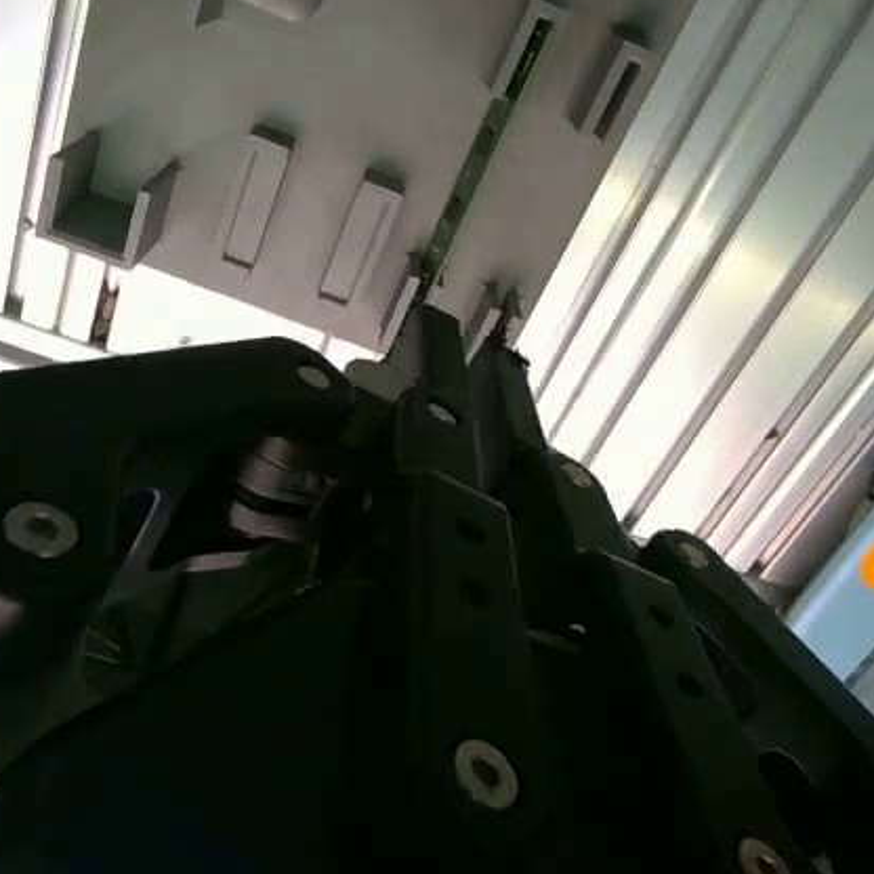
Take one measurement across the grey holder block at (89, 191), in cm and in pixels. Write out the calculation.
True span ≈ 4.5 cm
Edges: (46, 175), (164, 220)
Span in the image = √((164 - 46)² + (220 - 175)²) = 126 px
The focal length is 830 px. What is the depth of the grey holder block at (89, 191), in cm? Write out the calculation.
Depth = focal length · true span / span in the image = 830 · 4.5 / 126 = 29.6 cm
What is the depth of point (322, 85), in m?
0.318
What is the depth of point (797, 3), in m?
0.307
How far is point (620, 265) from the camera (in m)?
0.362
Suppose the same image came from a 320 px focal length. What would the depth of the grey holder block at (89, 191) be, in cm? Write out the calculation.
Depth = focal length · true span / span in the image = 320 · 4.5 / 126 = 11.4 cm
